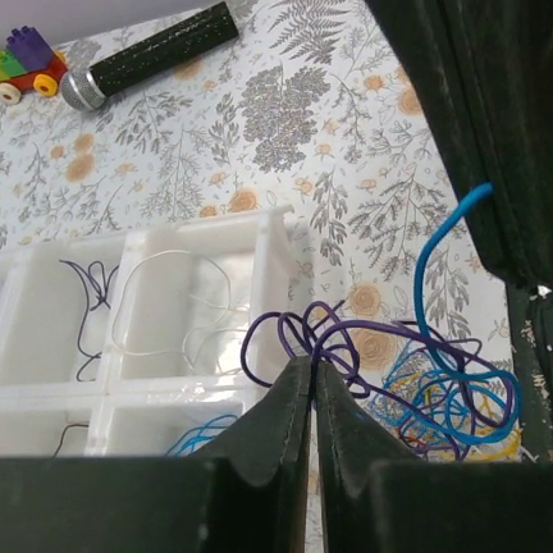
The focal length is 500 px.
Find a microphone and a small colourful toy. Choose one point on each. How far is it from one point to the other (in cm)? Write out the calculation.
Microphone: pixel (86, 88), depth ≈ 60.4 cm
Small colourful toy: pixel (26, 67), depth ≈ 65.8 cm
Offset across the image ≈ 11.9 cm
Depth offset = 65.8 - 60.4 = 5.4 cm
Straight-line distance = √(offset across the image² + depth offset²) = √(11.9² + 5.4²) = 13.1 cm
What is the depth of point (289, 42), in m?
0.586
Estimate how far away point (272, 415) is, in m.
0.098
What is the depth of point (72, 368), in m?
0.481
